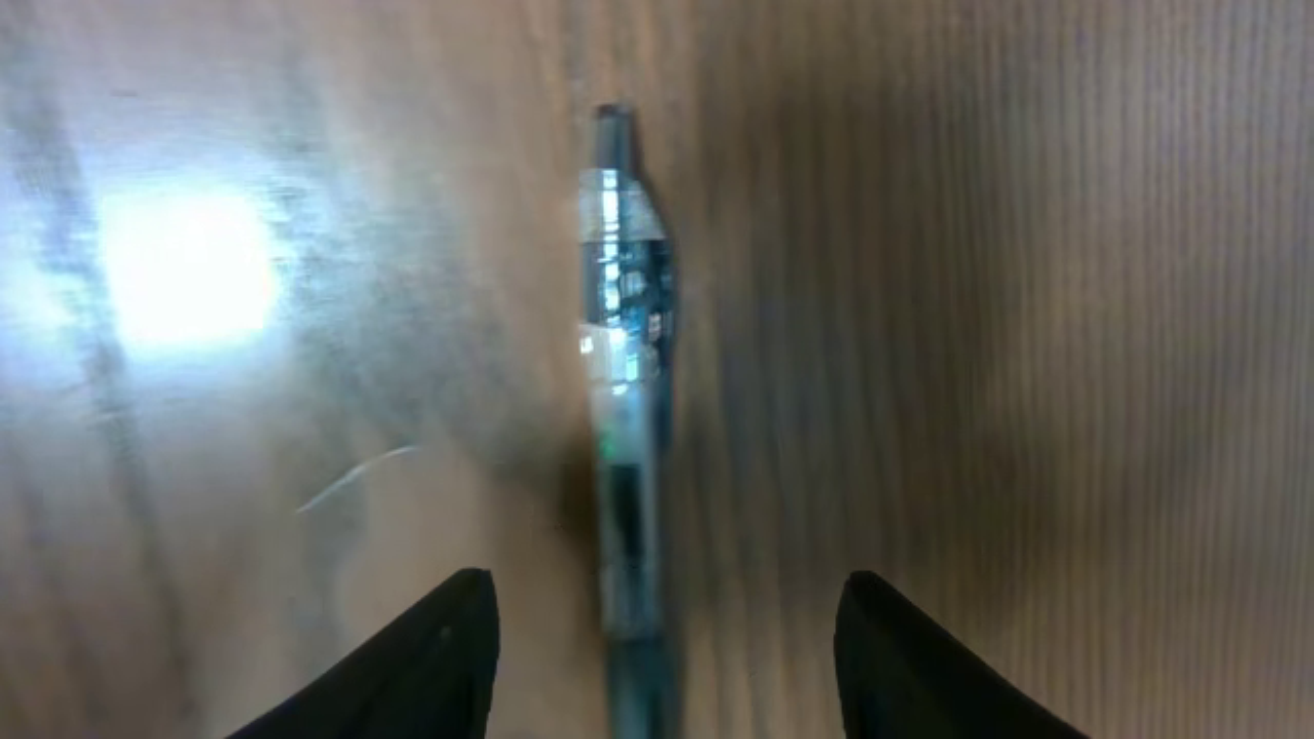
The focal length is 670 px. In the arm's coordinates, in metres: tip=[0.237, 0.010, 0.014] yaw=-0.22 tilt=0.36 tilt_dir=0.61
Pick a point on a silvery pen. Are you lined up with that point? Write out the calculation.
Silvery pen: at (623, 391)
Spot straight below the gripper: (626, 540)
Offset right in the picture ≈ -0.001 m
Offset up in the picture ≈ 0.027 m
Picture right, in the arm's axes = (cos(yaw), sin(yaw)) = (cos(-0.22), sin(-0.22)) = (0.976, -0.218)
Picture up, in the arm's axes = (-sin(yaw), cos(yaw)) = (0.218, 0.976)
Move = offset right × picture right + offset up × picture up = -0.001 × (0.976, -0.218) + 0.027 × (0.218, 0.976) = (0.005, 0.027) m
New position = tip + move = (0.237, 0.010) + (0.005, 0.027) = (0.242, 0.037) m
Distance to move = √(0.005² + 0.027²) = 0.027 m
Lined up (within 0.02 m)? 0.027 ≥ 0.02, so no
